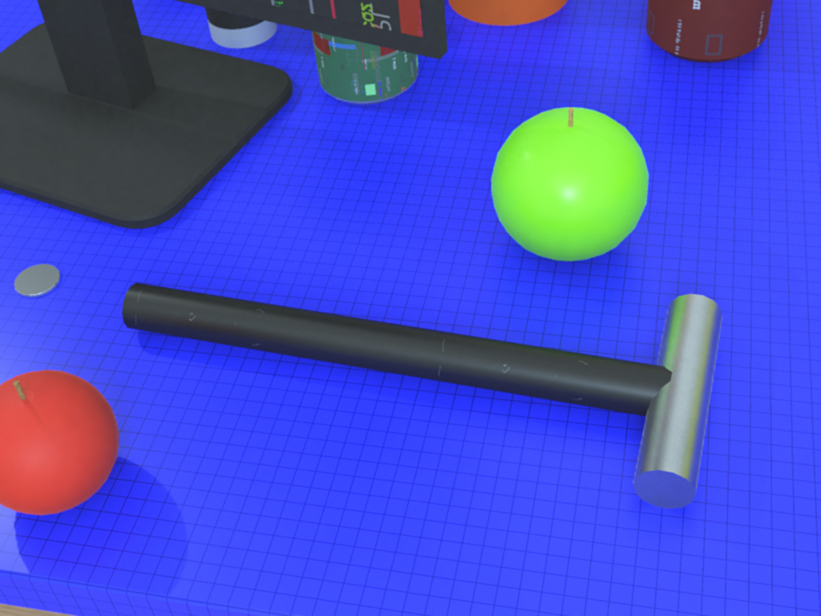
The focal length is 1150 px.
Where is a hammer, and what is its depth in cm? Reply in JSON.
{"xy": [485, 366], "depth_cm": 54.7}
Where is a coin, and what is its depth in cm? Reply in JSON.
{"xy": [37, 280], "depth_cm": 64.6}
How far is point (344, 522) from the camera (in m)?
0.52
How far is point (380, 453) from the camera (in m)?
0.54
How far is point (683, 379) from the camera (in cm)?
52.5
